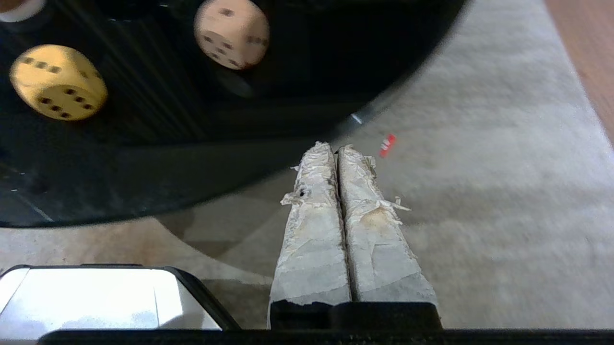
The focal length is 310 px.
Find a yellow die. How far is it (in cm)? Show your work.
Pixel: (56, 79)
Endpoints: (33, 108), (85, 56)
Size in the image = √((85 − 33)² + (108 − 56)²) = 74 px
Physical size ≈ 6.3 cm
Depth = focal length × physical size ÷ size in the image = 310 × 6.3 ÷ 74 = 26.4 cm
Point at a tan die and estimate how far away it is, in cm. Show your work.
Pixel: (231, 23)
Endpoints: (194, 34), (268, 34)
Size in the image = 268 − 194 = 74 px
Physical size ≈ 6.8 cm
Depth = focal length × physical size ÷ size in the image = 310 × 6.8 ÷ 74 = 28.5 cm
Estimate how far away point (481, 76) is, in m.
0.798
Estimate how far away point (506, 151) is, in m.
0.718
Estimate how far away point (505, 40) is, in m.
0.834
